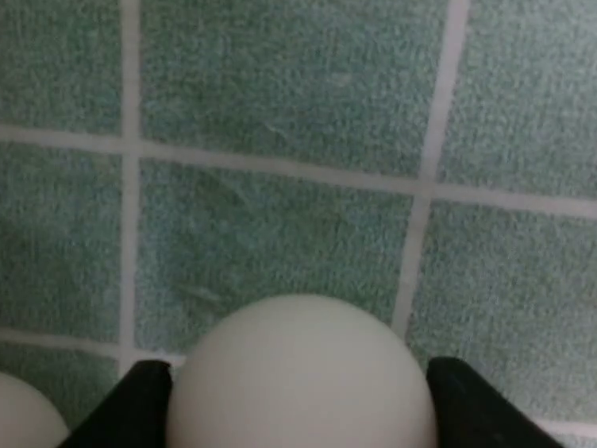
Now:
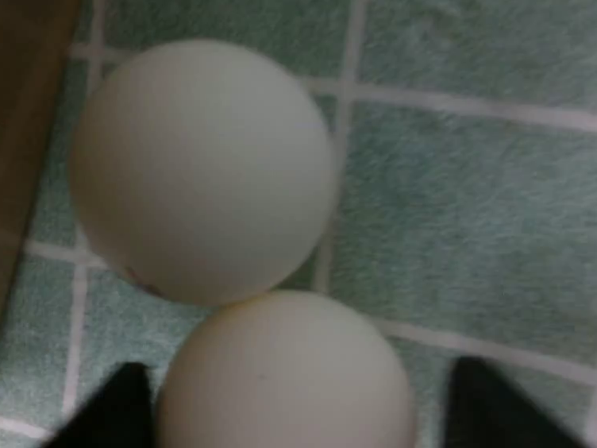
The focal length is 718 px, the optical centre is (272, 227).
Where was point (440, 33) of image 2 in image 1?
[202, 311]
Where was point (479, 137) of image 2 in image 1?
hidden
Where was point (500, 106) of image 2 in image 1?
hidden
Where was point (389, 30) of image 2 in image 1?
[157, 307]
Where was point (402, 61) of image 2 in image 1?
[173, 331]
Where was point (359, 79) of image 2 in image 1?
[137, 345]
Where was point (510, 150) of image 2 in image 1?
hidden
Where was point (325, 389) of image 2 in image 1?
out of view
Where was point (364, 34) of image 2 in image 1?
[135, 309]
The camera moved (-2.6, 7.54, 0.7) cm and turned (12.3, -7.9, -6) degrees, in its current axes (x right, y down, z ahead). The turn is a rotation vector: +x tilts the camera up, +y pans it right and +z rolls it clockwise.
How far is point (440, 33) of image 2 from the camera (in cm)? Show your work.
Same point in image 1: (202, 311)
Lens distortion: small
Corrected for the turn = (202, 311) rotated by (-12.3, 7.9, 6) degrees = (283, 470)
Parallax in y = 470 − 33 = 437 px
Pixels from centre = 470 − 227 = 243 px
Depth = (focal length × move down − pixels from centre × move ahead) ÷ parallax = (718 × 7.54 − 243 × 0.7) ÷ 437 = (5413.72 − 170.1) ÷ 437 = 5243.62 ÷ 437 = 12.0 cm
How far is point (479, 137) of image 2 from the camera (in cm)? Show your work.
Same point in image 1: hidden, so can't triangulate
Depth by eye ≈ 12.1 cm
